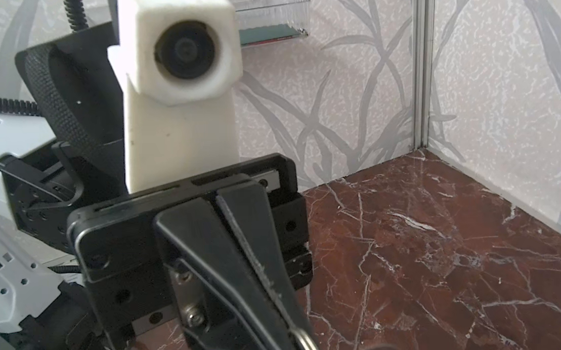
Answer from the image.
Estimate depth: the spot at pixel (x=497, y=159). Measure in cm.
67.0 centimetres

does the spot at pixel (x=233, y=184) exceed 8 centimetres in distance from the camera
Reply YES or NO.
YES

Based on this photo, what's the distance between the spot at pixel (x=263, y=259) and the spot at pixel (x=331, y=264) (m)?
0.490 metres

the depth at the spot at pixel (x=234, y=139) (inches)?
6.7 inches

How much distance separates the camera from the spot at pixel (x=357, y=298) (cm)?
51.7 centimetres

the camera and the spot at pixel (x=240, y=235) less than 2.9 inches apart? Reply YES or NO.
NO

